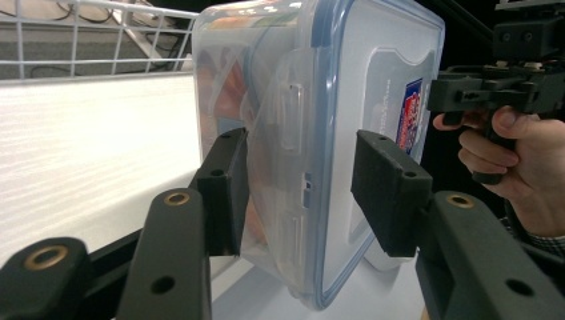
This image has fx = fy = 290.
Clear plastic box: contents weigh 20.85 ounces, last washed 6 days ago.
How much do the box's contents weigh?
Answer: 20.85 ounces
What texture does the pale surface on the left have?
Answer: It has faint, fine streaks like a light grain.
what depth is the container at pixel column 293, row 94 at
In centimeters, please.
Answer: Approx. 10.7 centimetres
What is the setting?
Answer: Indoors, by white shelf-like surfaces
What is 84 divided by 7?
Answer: 84 divided by 7 is 12.
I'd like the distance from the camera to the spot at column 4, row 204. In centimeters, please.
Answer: Approx. 29.0 centimetres
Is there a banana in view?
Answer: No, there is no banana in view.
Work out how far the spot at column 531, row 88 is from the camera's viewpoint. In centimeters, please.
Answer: Approx. 20.7 centimetres
